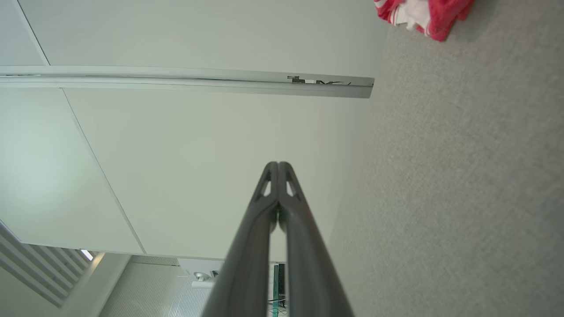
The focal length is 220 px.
### Work out how far point (41, 93) is from the camera's viewpoint. Roughly is fine.
69cm

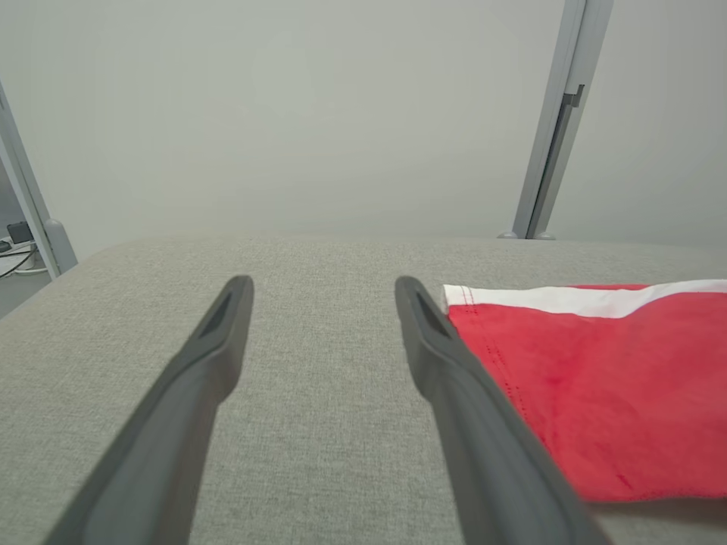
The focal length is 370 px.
### Work out how far point (17, 262) is from the camera's viewpoint. Roughly is fine.
107cm

